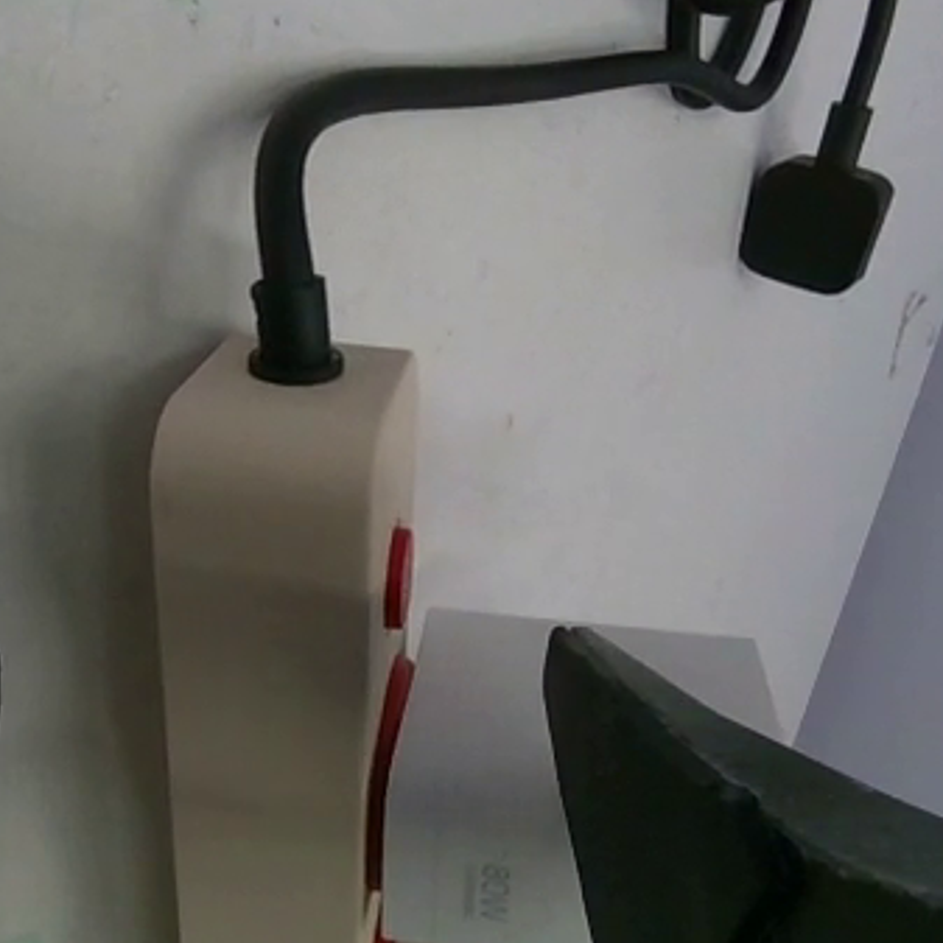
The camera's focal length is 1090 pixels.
1. In the picture, is the cream-coloured plastic socket strip further left or further right than the black plug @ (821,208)?
A) left B) right
A) left
2. If someone dragged the black plug to the cream-coloured plastic socket strip, would that drag bring the object closer to the camera or farther from it?
A) closer B) farther
A) closer
3. The cream-coloured plastic socket strip doesn't move. Which direction in the frame, up or down, does the black plug have to travel to reach it?
A) up B) down
B) down
